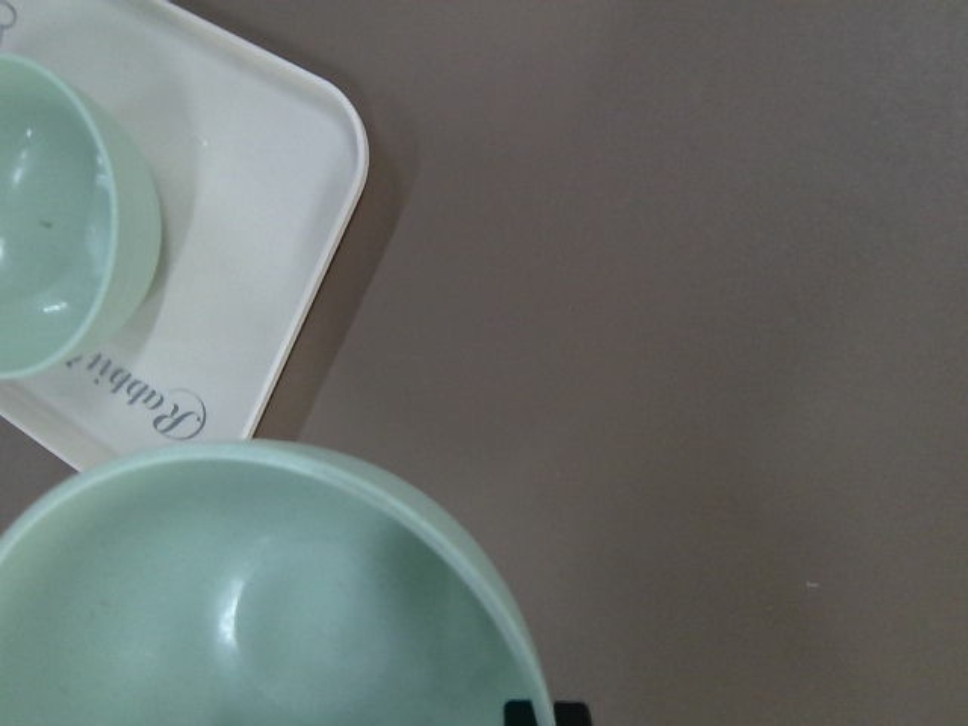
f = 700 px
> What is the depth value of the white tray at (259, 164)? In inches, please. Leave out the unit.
12.5
